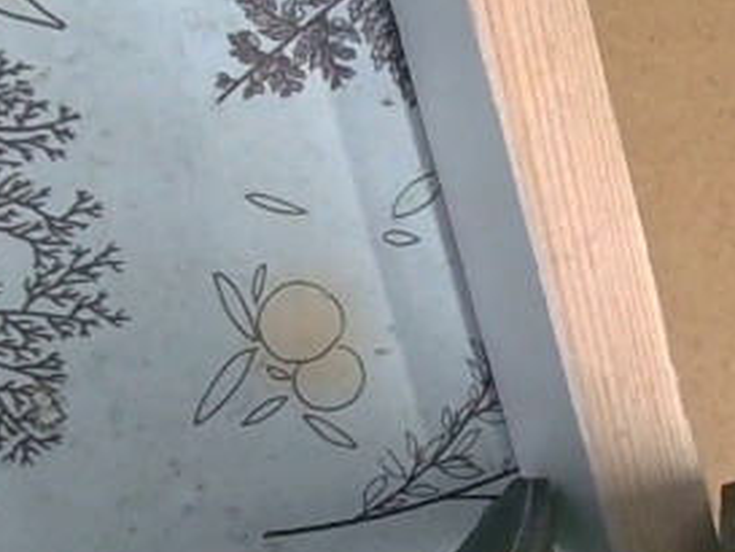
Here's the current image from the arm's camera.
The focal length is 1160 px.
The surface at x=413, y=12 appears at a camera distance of 0.145 meters.
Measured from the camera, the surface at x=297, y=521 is 0.143 meters away.
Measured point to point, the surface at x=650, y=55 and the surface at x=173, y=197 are 0.064 meters apart.
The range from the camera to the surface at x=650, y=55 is 0.154 meters.
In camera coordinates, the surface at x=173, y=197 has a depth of 0.139 meters.
